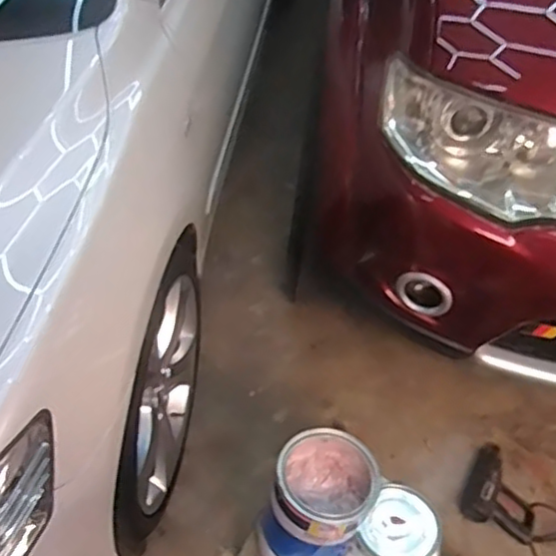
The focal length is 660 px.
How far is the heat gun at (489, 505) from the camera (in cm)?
171.2
